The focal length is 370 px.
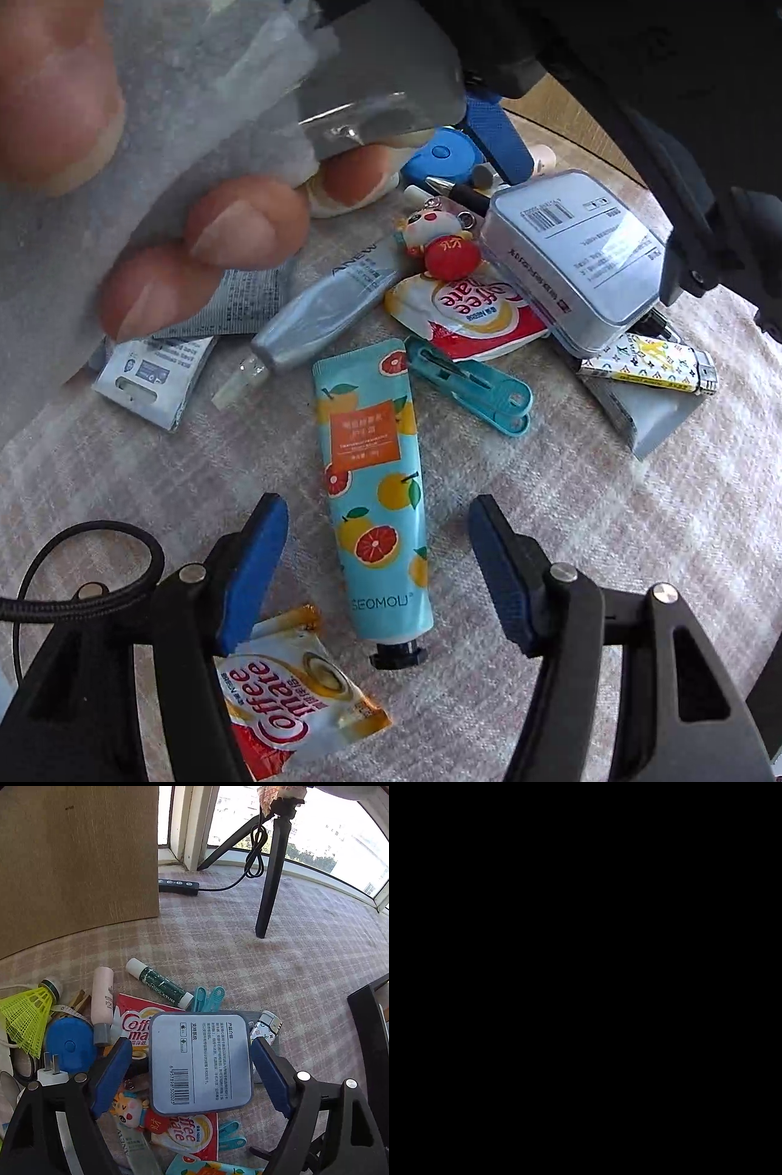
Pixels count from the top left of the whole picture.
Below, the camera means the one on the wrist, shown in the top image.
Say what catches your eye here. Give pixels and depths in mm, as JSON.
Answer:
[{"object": "lighter", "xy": [650, 362], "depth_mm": 126}, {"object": "blue fruit-print hand cream tube", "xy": [377, 478], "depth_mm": 113}, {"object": "silver tube", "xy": [328, 308], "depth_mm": 146}]

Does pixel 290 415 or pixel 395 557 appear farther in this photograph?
pixel 290 415

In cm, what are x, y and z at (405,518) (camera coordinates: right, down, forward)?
(0.4, 3.7, 10.4)

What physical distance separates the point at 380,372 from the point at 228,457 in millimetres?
65

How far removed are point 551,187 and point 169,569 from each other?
20.9cm

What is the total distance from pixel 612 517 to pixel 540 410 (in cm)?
5.1

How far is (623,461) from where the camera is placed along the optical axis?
0.126 meters

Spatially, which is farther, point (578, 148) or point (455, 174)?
point (578, 148)

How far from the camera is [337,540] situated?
10.8cm

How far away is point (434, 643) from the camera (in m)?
0.103

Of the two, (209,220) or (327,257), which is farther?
(327,257)

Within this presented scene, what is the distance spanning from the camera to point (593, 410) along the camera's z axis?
5.32 inches

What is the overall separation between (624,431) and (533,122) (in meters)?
0.261

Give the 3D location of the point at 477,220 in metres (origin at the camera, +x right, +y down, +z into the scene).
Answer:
(0.040, -0.079, 0.156)

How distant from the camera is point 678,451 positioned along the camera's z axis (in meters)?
0.127

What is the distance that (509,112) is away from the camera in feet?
0.776

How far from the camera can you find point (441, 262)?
5.45 inches

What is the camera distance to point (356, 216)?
0.582 feet
